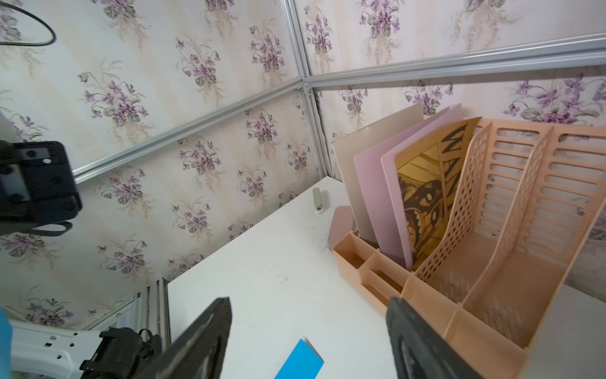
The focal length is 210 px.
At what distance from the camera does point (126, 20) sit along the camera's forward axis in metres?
0.51

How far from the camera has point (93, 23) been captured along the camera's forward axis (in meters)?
0.48

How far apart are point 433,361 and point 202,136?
0.74 m

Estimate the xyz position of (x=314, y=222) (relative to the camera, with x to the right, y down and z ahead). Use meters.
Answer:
(0.034, 0.109, 0.731)

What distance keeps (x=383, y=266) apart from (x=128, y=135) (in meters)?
0.72

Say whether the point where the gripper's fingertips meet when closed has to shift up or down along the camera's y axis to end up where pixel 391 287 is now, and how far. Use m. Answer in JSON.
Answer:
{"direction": "down", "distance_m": 0.133}

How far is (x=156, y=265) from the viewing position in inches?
27.94

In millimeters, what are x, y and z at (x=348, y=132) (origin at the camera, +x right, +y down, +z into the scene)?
(160, -192, 785)

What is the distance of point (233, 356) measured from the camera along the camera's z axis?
0.46 metres

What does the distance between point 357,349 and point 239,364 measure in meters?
0.25

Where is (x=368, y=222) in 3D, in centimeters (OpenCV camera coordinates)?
(15.4, 7.6, 51.3)

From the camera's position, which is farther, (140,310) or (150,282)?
(150,282)

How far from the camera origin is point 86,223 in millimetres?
578

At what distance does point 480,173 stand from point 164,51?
81.8 cm

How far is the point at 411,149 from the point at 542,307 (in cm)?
35.2

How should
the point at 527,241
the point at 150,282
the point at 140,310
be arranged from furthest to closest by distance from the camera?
the point at 150,282, the point at 140,310, the point at 527,241

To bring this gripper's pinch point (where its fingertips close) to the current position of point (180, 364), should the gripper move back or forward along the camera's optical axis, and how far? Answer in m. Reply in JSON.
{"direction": "back", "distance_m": 0.031}

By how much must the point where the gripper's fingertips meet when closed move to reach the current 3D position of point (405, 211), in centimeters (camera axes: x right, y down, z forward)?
(18.3, -1.2, 29.5)

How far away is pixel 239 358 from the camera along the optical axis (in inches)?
17.93

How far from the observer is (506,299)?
40.4 centimetres

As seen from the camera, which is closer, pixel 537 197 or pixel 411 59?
pixel 537 197

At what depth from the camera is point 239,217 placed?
2.730 feet

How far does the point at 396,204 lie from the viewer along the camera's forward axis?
377 mm

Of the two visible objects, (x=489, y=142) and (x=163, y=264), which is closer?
(x=489, y=142)

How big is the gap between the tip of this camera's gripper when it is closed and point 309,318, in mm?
446

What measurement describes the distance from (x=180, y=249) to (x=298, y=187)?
0.50 m

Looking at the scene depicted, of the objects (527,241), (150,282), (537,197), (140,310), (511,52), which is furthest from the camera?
(150,282)
